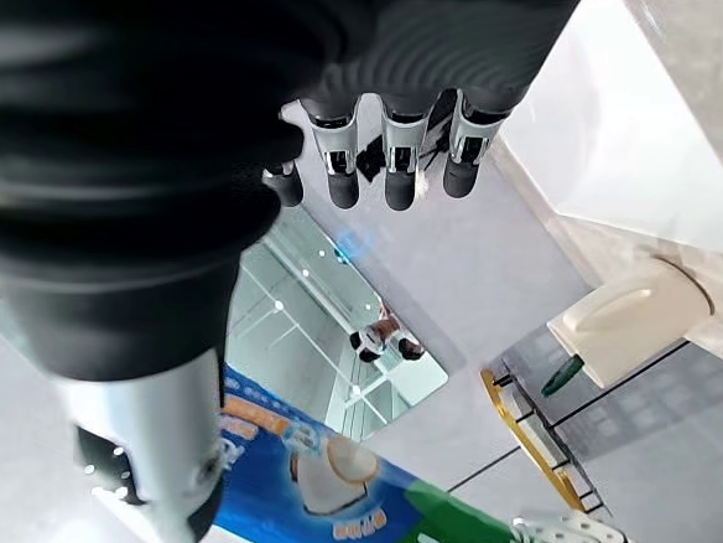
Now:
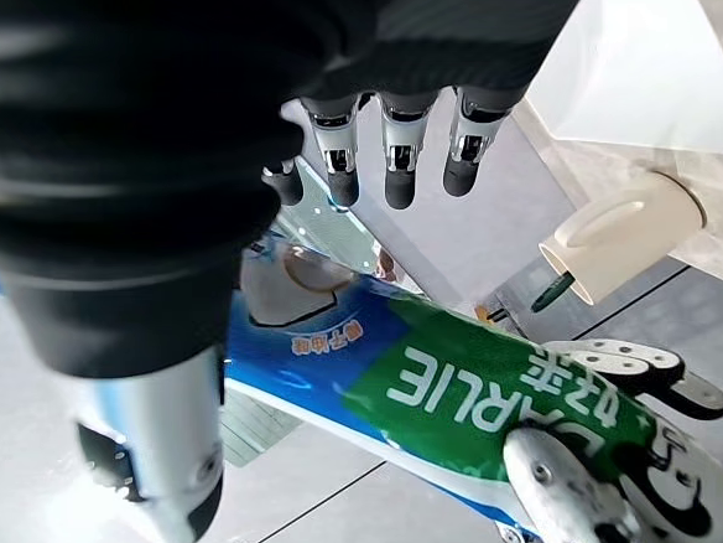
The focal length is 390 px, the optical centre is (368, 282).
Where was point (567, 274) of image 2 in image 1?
[577, 357]
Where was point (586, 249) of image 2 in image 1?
[595, 334]
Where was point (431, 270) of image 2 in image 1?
[437, 333]
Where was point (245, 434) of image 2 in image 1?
hidden
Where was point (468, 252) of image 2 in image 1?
[474, 316]
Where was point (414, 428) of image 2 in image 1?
out of view
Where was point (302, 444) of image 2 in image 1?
hidden
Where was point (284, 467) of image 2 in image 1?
hidden
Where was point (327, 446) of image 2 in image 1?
hidden
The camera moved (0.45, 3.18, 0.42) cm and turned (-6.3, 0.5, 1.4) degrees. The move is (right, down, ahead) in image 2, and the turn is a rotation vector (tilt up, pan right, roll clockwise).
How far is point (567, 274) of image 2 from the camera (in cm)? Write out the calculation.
Match in image 1: (577, 357)
Lens distortion: small
Without the rotation = (577, 357) rotated by (6.3, -0.5, -1.4) degrees = (571, 308)
Parallax in y = 308 - 274 = 34 px
Pixels from centre = 308 - 282 = 26 px
Depth = (focal length · move down - pixels from centre · move ahead) / parallax = (390 · 3.18 - 26 · 0.42) / 34 = (1240.2 - 10.92) / 34 = 1229.28 / 34 = 36.2 cm
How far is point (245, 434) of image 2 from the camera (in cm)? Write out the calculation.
Match in image 1: hidden, so can't triangulate
Depth ≈ 79.3 cm
